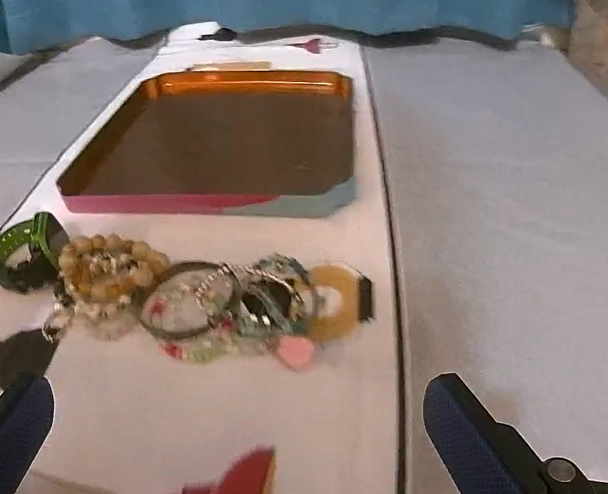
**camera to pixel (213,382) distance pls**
21.6 cm

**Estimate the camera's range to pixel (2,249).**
27.0 cm

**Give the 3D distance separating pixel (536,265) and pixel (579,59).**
51.1 cm

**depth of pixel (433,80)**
50.0 cm

